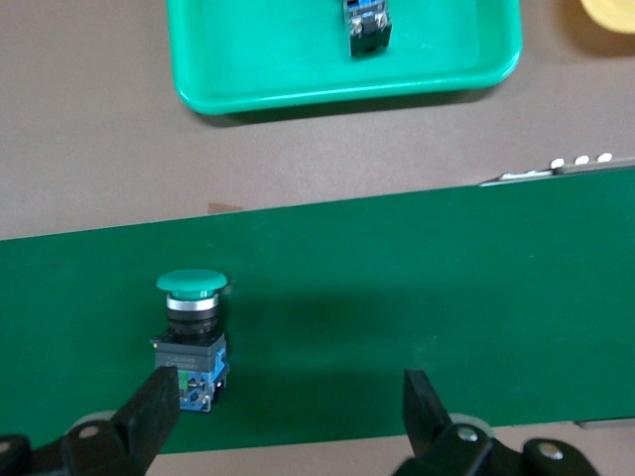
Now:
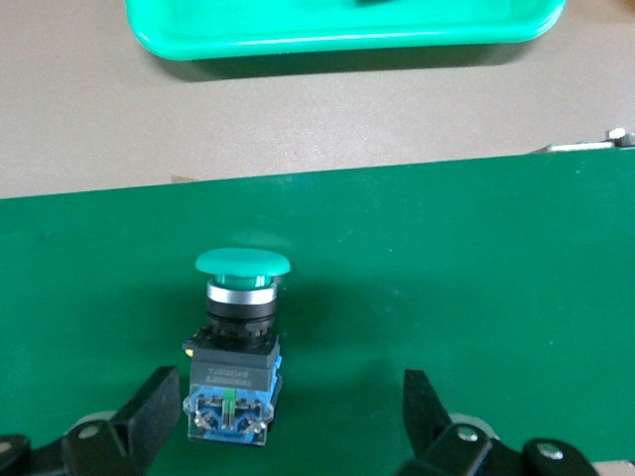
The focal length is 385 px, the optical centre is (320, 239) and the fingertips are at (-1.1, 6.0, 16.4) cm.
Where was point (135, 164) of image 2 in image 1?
[180, 194]
